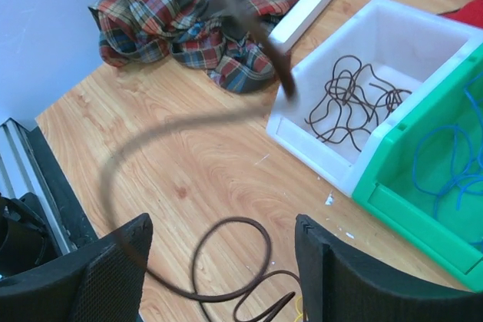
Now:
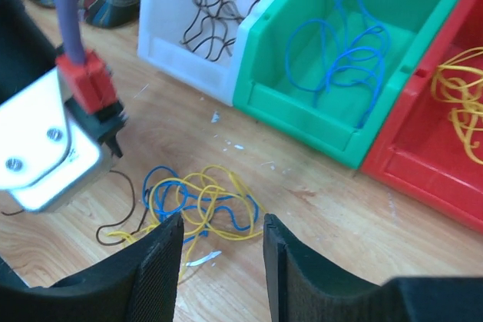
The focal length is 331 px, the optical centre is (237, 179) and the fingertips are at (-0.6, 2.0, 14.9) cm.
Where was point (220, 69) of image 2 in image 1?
[345, 162]
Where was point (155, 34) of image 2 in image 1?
[284, 115]
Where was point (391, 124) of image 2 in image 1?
out of view
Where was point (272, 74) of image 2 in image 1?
[395, 175]
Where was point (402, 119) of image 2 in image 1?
out of view
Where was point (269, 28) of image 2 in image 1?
[402, 139]
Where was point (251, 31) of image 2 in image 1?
[384, 139]
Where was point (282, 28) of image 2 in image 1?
[414, 137]
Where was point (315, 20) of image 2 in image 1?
[447, 126]
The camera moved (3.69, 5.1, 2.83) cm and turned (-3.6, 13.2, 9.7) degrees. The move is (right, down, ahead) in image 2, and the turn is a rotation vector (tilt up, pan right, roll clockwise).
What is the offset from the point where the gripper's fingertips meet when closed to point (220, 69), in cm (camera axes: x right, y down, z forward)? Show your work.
Same point in image 1: (345, 162)
Lens distortion: small
Corrected for the turn = (345, 162) rotated by (3.6, -13.2, -9.7) degrees = (260, 131)
Disparity in y = 131 - 69 = 62 px
Pixels from centre = 131 - 179 = -48 px
Depth = (focal length · move down - pixels from centre · move ahead) / disparity = (331 · 5.1 - (-48) · 2.83) / 62 = (1688.1 - (-135.84)) / 62 = 1823.94 / 62 = 29.4 cm
Right of the camera = (x - centre x) · depth / focal length = (220 - 237) · 29.4 / 331 = -1.5 cm
Down from the camera = (y - centre y) · depth / focal length = (69 - 179) · 29.4 / 331 = -9.8 cm
From the fingertips = (right, down, depth) - fingertips = (-1.5, -9.8, 29.4) - (-0.6, 2.0, 14.9) = (-0.9, -11.8, 14.5) cm
Between the fingers? no
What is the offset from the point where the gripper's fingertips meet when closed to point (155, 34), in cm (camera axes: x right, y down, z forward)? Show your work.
Same point in image 1: (284, 115)
Lens distortion: small
Corrected for the turn = (284, 115) rotated by (3.6, -13.2, -9.7) degrees = (194, 93)
Disparity in y = 93 - 34 = 59 px
Pixels from centre = 93 - 179 = -86 px
Depth = (focal length · move down - pixels from centre · move ahead) / disparity = (331 · 5.1 - (-86) · 2.83) / 59 = (1688.1 - (-243.38)) / 59 = 1931.48 / 59 = 32.7 cm
Right of the camera = (x - centre x) · depth / focal length = (155 - 237) · 32.7 / 331 = -8.1 cm
Down from the camera = (y - centre y) · depth / focal length = (34 - 179) · 32.7 / 331 = -14.3 cm
From the fingertips = (right, down, depth) - fingertips = (-8.1, -14.3, 32.7) - (-0.6, 2.0, 14.9) = (-7.5, -16.3, 17.8) cm
Between the fingers? no
